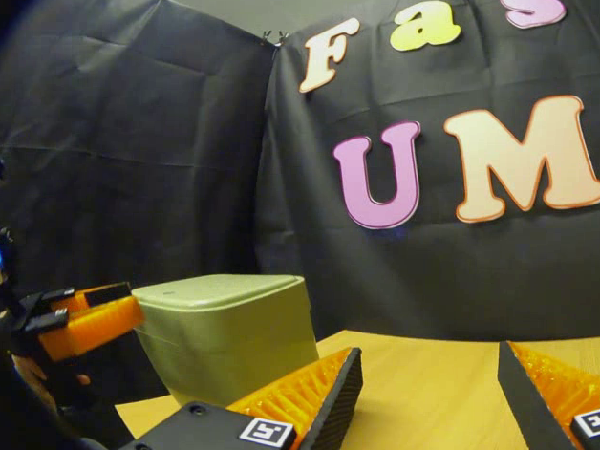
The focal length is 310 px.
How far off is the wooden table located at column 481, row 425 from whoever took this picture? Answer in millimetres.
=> Maybe 315mm.
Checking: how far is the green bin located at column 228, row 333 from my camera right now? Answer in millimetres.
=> About 285mm.
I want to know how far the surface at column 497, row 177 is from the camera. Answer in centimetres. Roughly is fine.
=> The depth is 60cm.
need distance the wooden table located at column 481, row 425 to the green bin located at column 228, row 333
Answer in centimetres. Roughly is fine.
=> It's about 38cm.
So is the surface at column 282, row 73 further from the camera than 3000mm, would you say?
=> no
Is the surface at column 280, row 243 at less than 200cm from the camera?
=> yes
